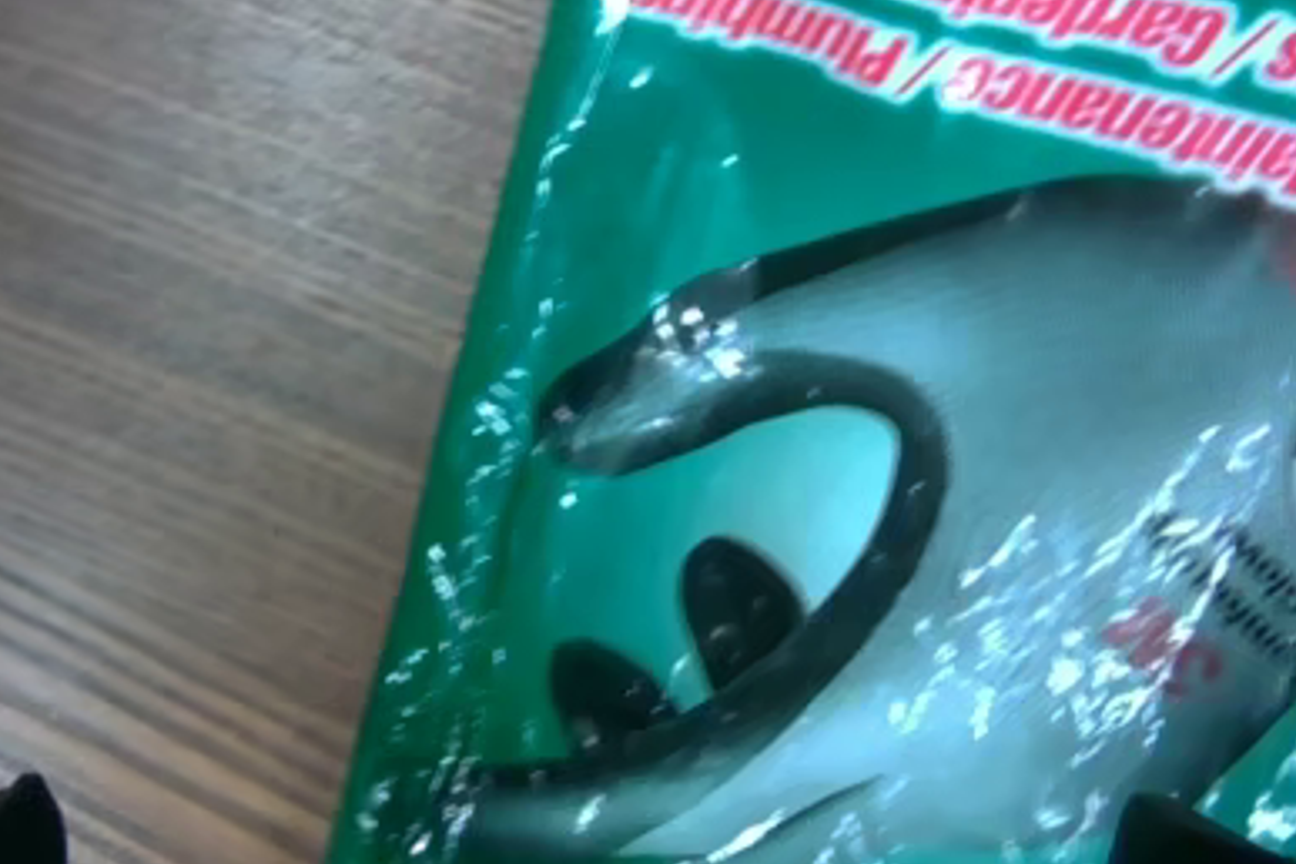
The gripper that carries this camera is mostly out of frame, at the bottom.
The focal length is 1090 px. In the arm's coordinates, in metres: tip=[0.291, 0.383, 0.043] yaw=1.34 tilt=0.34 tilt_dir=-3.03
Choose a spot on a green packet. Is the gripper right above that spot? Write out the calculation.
Green packet: at (1043, 470)
Spot straight below the gripper: (620, 693)
Offset right in the picture ≈ 0.048 m
Offset up in the picture ≈ 0.029 m
Picture right, in the arm's axes = (cos(yaw), sin(yaw)) = (cos(1.34), sin(1.34)) = (0.229, 0.973)
Picture up, in the arm's axes = (-sin(yaw), cos(yaw)) = (-0.973, 0.229)
Move = offset right × picture right + offset up × picture up = 0.048 × (0.229, 0.973) + 0.029 × (-0.973, 0.229) = (-0.017, 0.053) m
New position = tip + move = (0.291, 0.383) + (-0.017, 0.053) = (0.274, 0.436) m
Length of the move = √((-0.017)² + 0.053²) = 0.056 m
Lined up (within 0.02 m)? 0.056 ≥ 0.02, so no
